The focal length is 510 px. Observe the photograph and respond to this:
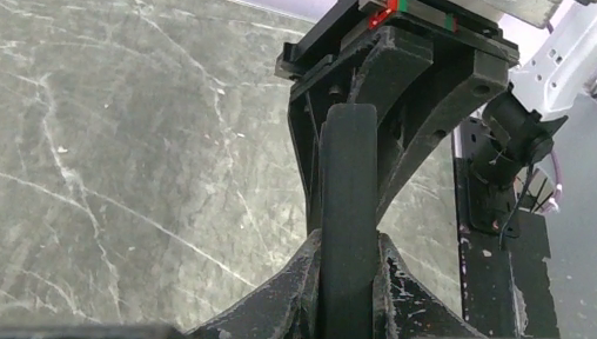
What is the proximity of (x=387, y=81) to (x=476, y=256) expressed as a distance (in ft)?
1.44

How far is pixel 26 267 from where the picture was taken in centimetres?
49.0

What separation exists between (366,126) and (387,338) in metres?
0.06

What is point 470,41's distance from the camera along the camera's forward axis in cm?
20.2

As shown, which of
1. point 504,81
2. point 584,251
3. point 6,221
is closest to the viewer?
point 504,81

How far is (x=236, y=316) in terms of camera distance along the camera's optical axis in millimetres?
88

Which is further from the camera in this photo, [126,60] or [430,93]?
[126,60]

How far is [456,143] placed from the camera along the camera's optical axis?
0.70m

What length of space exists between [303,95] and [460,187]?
0.44 m

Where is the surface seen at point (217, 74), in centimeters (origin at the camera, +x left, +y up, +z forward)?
(10.2, 12.4, 69.1)

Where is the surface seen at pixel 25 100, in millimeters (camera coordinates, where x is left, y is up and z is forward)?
(296, 75, 607)

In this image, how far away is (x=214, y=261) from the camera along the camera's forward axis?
1.718 feet

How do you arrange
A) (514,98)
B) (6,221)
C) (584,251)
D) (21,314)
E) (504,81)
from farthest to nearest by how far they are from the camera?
(584,251) > (514,98) > (6,221) > (21,314) > (504,81)

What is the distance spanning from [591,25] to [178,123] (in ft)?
1.54

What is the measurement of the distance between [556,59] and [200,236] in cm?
41.9

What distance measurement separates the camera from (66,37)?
68.2 cm

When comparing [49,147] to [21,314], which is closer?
[21,314]

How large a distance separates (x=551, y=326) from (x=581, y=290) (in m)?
0.08

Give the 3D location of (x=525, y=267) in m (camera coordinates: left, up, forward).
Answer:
(-0.276, -0.119, 0.580)

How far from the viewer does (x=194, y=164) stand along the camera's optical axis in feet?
1.95

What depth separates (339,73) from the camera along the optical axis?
22.9 centimetres

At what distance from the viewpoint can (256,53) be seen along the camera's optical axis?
0.73 m

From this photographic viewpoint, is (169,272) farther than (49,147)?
No
